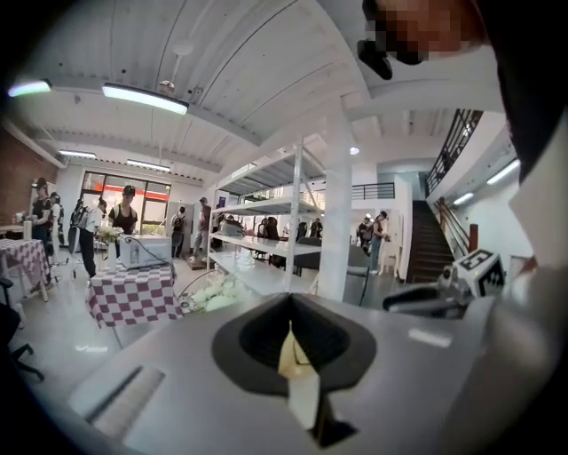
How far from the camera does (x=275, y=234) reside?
221.5cm

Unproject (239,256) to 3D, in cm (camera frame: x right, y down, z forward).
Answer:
(-89.4, 55.3, 238.8)

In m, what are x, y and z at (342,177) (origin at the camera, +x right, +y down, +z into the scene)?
(0.529, -0.477, 1.192)

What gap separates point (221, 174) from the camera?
3330 millimetres

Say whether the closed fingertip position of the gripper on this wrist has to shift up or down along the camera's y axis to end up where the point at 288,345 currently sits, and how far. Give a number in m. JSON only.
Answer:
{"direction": "down", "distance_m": 0.418}

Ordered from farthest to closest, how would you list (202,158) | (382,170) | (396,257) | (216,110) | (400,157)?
1. (382,170)
2. (400,157)
3. (202,158)
4. (396,257)
5. (216,110)

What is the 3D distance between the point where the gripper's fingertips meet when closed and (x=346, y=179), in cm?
133.2

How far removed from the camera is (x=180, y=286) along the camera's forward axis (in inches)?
77.77

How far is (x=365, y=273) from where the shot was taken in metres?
1.493

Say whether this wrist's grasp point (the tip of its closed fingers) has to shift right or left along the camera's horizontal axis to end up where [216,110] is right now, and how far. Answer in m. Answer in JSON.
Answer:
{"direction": "left", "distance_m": 1.075}

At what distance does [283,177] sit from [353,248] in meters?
1.192

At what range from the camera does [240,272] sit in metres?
1.580

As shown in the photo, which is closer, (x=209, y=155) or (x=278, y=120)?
(x=278, y=120)

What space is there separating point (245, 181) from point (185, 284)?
2.209 meters

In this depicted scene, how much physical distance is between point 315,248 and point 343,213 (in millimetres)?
445

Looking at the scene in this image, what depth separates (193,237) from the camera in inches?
162.94

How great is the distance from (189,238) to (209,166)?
2.567 m

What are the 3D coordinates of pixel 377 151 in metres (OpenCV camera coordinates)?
(4.705, -3.921, 5.645)

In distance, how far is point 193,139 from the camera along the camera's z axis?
213.7cm

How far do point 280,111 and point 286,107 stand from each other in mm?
106

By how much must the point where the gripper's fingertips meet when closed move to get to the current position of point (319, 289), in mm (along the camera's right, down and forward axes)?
(308, 565, 1126)

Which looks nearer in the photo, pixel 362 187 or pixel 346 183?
pixel 346 183

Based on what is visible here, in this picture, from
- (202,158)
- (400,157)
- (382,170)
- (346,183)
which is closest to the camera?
(346,183)

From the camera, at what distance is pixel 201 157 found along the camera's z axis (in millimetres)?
2892

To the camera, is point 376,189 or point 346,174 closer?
point 346,174

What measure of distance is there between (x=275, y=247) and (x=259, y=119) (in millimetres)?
2003

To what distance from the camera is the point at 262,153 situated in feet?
7.685
